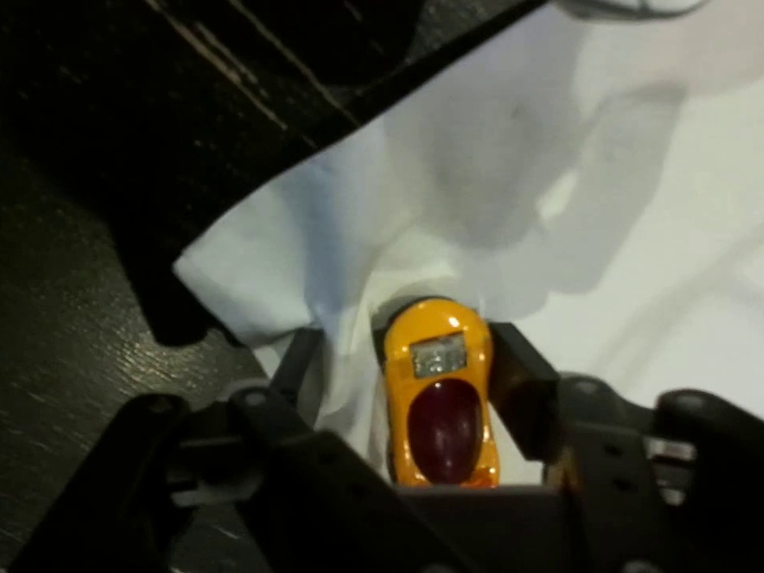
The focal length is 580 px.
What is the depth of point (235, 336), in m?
0.159
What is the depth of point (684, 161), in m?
0.160
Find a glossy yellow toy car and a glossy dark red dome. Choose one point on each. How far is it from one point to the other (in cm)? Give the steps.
Glossy yellow toy car: at (438, 341), depth ≈ 15.2 cm
Glossy dark red dome: at (444, 412), depth ≈ 15.4 cm
Offset across the image ≈ 1.9 cm
Depth offset = 15.4 − 15.2 = 0.2 cm
Total distance = √(offset across the image² + depth offset²) = √(1.9² + 0.2²) = 1.9 cm
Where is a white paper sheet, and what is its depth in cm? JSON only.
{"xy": [554, 193], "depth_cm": 15.7}
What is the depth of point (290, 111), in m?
0.139
